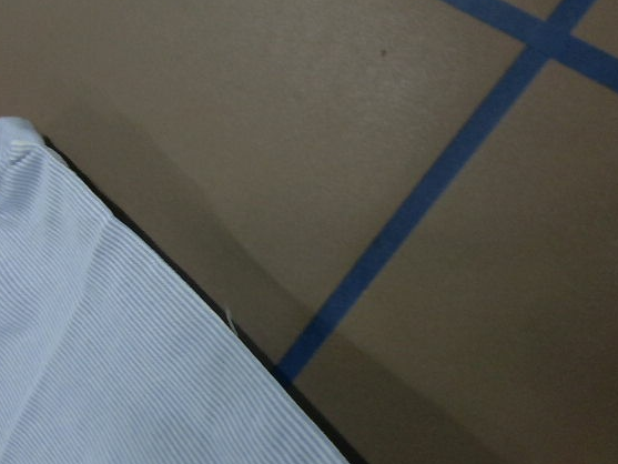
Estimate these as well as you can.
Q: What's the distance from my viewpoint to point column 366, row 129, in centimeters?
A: 21.3 cm
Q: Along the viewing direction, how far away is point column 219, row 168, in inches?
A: 9.6 in
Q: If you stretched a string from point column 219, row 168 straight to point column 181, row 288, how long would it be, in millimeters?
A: 59 mm
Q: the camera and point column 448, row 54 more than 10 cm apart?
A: yes
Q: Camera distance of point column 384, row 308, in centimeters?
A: 20.0 cm
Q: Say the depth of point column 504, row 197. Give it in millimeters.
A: 186 mm
